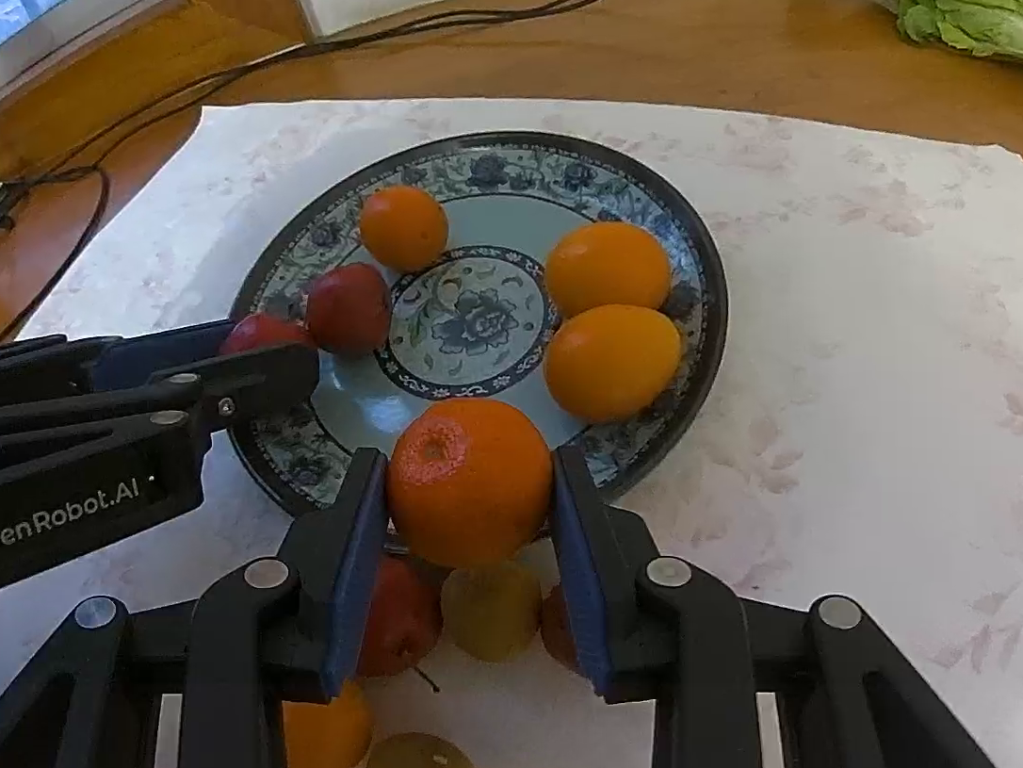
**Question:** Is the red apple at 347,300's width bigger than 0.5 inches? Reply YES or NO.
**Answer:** YES

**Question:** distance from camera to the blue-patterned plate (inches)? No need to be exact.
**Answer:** About 8 inches

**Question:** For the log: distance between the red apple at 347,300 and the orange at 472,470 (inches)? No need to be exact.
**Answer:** About 4 inches

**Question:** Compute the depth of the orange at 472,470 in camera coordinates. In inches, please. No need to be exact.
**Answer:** About 4 inches

